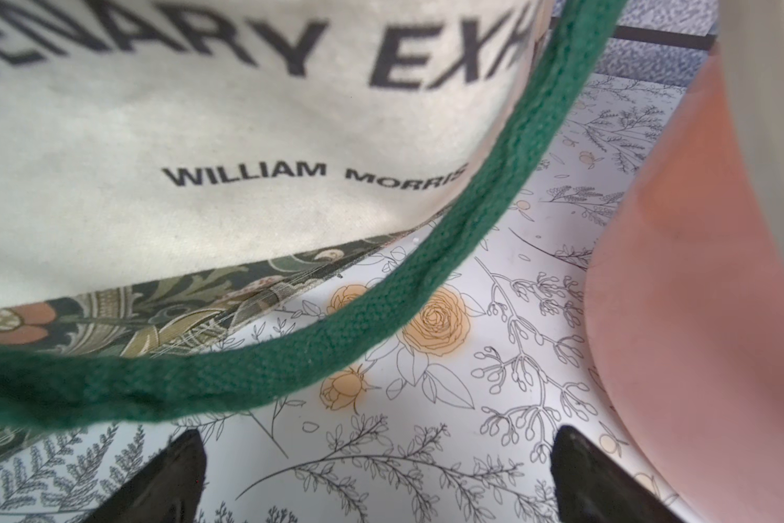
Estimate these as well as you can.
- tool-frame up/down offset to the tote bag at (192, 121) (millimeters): 77 up
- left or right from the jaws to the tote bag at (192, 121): left
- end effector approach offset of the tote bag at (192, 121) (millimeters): 10
